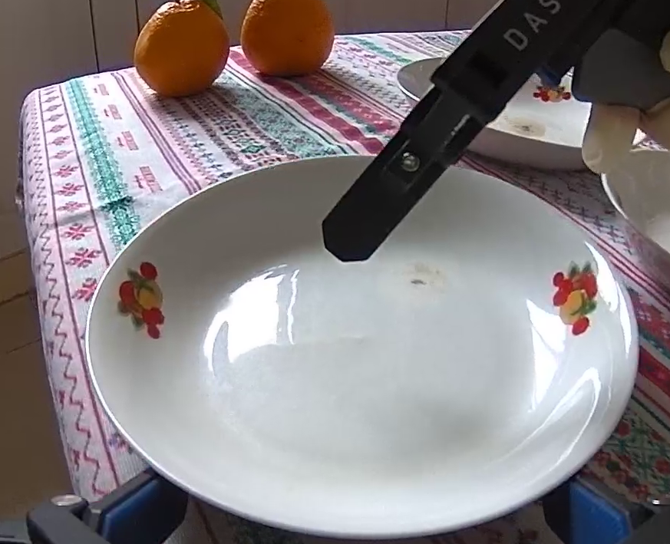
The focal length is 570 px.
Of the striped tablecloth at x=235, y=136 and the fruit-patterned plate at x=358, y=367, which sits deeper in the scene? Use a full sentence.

In terms of distance to the camera, between the striped tablecloth at x=235, y=136 and the fruit-patterned plate at x=358, y=367 the larger belongs to the striped tablecloth.

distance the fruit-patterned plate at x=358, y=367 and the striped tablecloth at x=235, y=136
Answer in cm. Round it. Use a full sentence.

The actual distance between the fruit-patterned plate at x=358, y=367 and the striped tablecloth at x=235, y=136 is close to 24 cm.

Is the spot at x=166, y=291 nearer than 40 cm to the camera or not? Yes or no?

Yes

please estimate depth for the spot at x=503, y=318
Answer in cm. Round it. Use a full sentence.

The range from the camera to the spot at x=503, y=318 is 20 cm.

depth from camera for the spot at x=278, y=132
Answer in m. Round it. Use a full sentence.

The spot at x=278, y=132 has a depth from the camera of 0.38 m.

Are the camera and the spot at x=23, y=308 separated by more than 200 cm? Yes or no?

No

